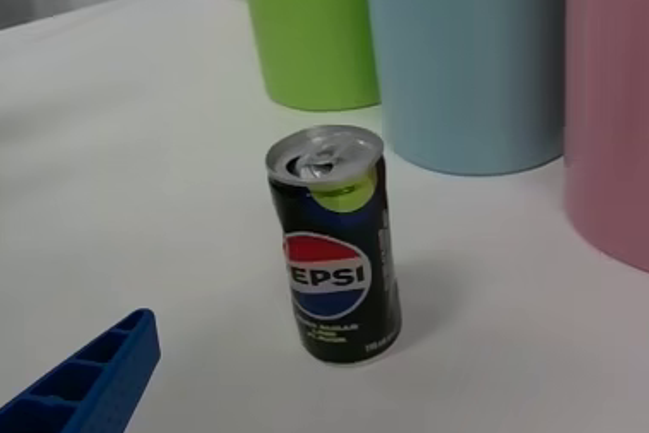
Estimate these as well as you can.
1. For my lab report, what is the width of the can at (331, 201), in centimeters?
4.6 centimeters
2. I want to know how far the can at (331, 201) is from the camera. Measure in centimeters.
27.6 centimeters
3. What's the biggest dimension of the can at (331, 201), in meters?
0.110 meters
